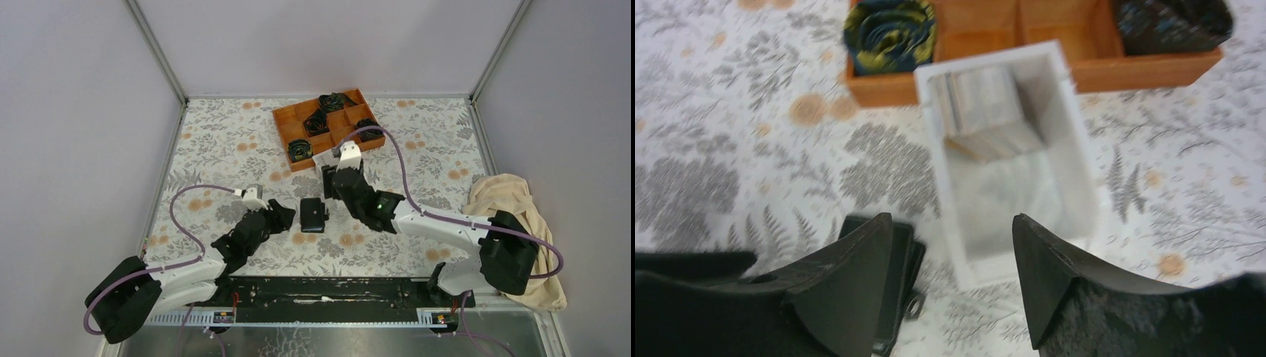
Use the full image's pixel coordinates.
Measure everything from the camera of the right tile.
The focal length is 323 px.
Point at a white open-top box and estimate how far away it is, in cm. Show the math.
Pixel: (1070, 160)
Opposite edges: (935, 180), (1090, 149)
Apparent size = sqrt((1090 - 935)^2 + (180 - 149)^2) = 158 px
Real size: about 11.6 cm
Depth = focal length * real size / apparent size = 323 * 11.6 / 158 = 23.7 cm
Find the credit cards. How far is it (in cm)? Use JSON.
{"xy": [983, 111], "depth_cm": 24.6}
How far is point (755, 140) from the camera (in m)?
0.341
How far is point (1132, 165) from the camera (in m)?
0.311
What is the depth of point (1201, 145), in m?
0.313
